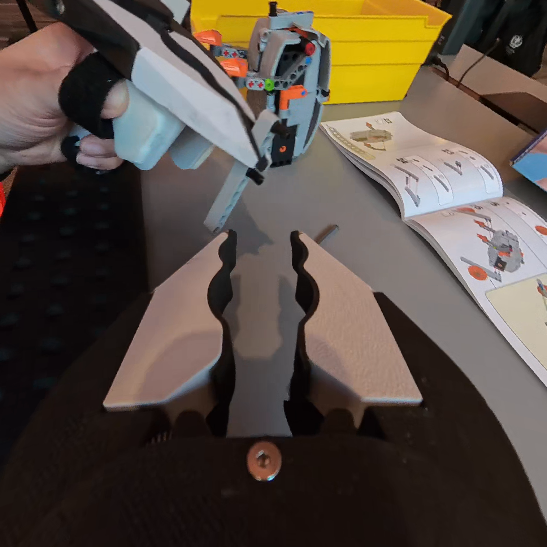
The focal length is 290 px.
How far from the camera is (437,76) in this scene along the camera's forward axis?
489 mm

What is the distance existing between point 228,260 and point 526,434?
7.76 inches

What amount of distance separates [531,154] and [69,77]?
1.254ft

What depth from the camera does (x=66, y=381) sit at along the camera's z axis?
0.223 ft

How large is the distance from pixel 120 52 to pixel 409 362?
156mm

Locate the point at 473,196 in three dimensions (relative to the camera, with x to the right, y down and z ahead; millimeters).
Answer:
(198, -78, 287)

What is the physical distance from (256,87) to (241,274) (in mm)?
146

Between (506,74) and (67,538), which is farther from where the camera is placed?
(506,74)

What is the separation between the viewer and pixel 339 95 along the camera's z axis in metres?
0.386

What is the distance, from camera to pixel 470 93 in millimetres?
467

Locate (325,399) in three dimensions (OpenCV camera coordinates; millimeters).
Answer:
(13, 30, 72)

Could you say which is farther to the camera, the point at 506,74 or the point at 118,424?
the point at 506,74

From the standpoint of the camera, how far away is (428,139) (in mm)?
341

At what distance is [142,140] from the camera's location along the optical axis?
0.463 ft

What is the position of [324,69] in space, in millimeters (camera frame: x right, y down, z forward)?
(44, -175, 240)

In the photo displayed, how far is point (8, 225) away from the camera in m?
0.203

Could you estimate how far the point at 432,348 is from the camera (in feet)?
0.252

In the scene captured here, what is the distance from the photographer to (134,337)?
79 millimetres

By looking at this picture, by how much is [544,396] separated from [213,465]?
0.227m

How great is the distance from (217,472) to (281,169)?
0.954 feet
